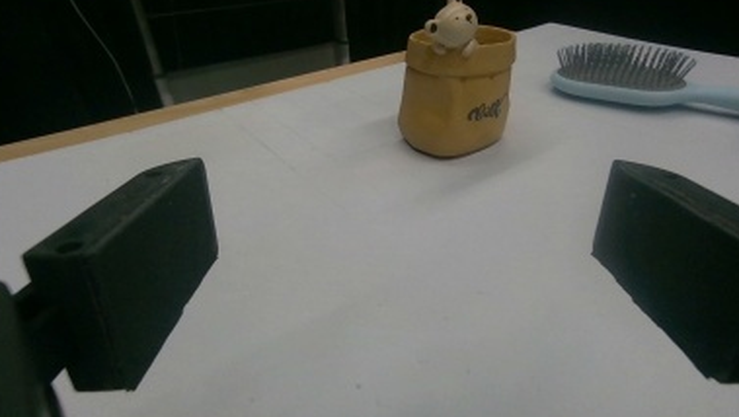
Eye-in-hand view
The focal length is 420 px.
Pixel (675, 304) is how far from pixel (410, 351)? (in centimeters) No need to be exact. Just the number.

12

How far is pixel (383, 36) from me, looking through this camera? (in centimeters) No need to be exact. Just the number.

229

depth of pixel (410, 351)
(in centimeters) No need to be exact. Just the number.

17

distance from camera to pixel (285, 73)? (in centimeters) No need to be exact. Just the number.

179

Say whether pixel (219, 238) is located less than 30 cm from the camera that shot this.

Yes.

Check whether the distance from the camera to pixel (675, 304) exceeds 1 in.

Yes.

